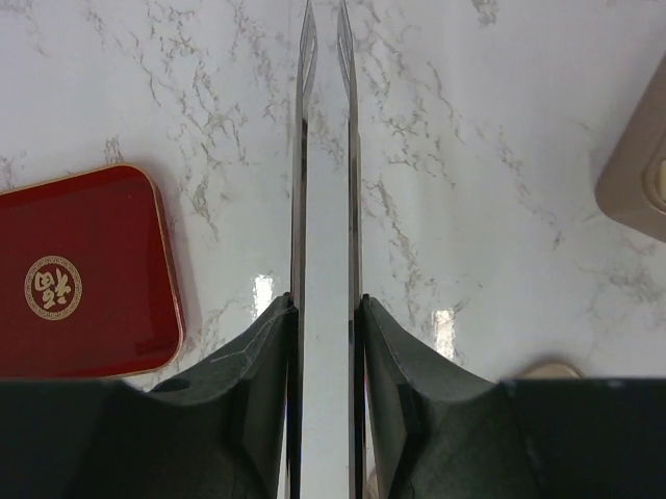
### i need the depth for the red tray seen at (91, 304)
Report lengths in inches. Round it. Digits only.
13

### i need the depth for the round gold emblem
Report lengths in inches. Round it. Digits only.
14

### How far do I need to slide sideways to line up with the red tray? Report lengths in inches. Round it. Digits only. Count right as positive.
-8

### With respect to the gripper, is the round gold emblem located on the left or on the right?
left

